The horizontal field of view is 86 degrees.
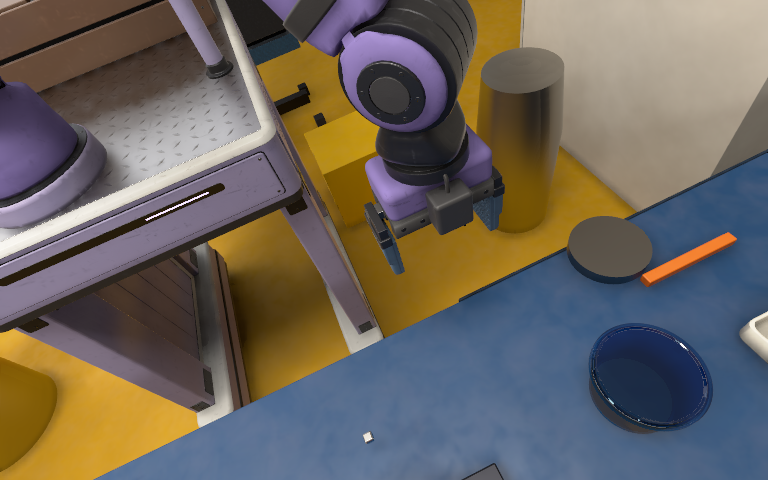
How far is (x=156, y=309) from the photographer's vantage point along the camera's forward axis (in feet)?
3.731

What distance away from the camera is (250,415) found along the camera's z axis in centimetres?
53.2

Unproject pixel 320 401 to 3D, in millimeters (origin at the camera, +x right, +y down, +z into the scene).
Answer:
(-81, 206, 524)

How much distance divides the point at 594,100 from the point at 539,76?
1.566ft

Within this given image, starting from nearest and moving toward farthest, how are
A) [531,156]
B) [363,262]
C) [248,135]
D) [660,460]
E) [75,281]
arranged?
1. [660,460]
2. [248,135]
3. [75,281]
4. [531,156]
5. [363,262]

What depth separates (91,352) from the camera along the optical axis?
2.749ft

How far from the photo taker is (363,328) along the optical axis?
1.187 meters

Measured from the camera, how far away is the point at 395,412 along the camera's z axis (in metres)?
0.497

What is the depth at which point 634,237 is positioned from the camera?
0.547 m

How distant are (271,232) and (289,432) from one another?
1386 millimetres

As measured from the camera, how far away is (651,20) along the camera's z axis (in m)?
1.105

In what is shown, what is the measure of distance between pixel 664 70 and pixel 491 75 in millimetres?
474

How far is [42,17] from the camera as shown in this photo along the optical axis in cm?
77.9

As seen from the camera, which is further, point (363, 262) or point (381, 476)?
point (363, 262)

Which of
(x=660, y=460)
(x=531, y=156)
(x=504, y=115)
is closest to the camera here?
(x=660, y=460)

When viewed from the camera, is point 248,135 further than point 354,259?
No

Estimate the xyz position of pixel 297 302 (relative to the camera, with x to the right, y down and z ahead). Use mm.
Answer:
(-329, 238, 1565)

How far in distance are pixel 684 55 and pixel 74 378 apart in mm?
2263

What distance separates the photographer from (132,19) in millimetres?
833

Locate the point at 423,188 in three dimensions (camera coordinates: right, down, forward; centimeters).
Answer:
(3.1, -4.0, 32.0)

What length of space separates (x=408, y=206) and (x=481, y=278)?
1.189 meters

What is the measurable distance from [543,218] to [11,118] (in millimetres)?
1480

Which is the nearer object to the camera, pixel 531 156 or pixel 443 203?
pixel 443 203
